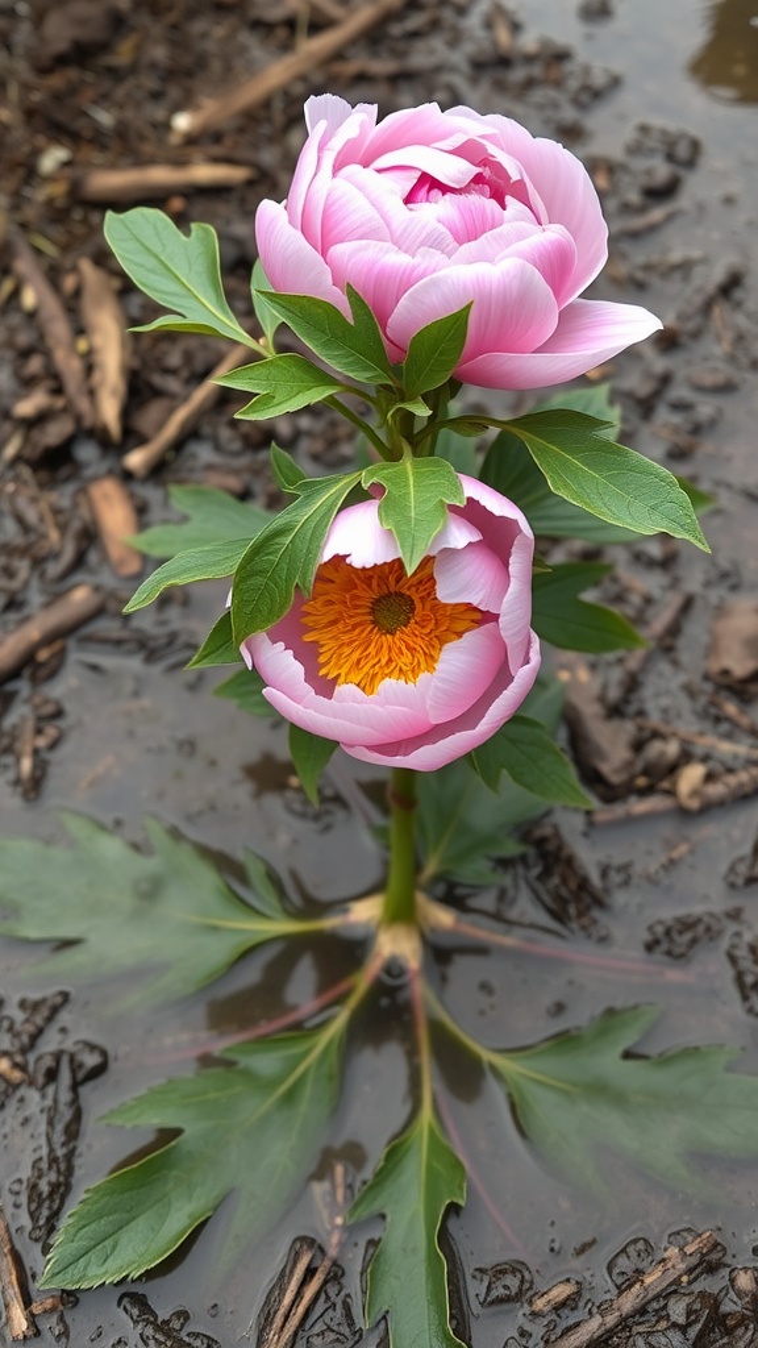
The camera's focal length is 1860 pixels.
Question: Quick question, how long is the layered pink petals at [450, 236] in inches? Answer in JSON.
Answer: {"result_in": 3.9}

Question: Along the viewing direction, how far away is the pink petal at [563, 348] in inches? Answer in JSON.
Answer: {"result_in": 19.3}

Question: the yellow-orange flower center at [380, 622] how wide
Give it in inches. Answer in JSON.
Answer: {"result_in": 1.9}

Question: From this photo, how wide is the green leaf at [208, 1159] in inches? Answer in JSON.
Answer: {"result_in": 2.2}

